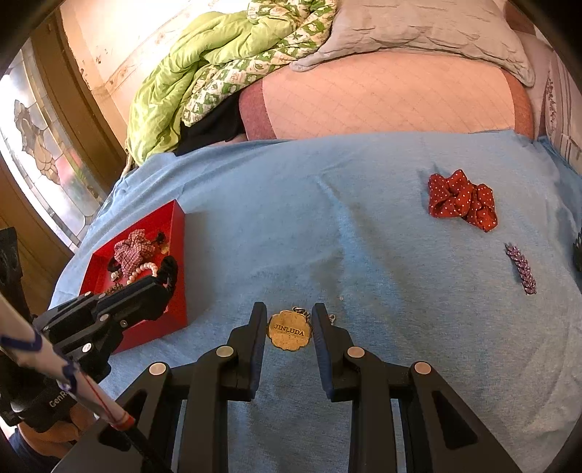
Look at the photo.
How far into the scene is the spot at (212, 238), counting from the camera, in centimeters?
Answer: 30.4 centimeters
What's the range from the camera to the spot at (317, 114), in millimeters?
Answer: 435 millimeters
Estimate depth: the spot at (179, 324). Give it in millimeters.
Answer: 210 millimeters
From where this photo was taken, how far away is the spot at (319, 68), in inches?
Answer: 14.7 inches
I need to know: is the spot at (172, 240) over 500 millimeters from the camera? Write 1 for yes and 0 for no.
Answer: 0
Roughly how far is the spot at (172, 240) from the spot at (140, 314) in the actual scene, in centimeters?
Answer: 18.3 centimeters
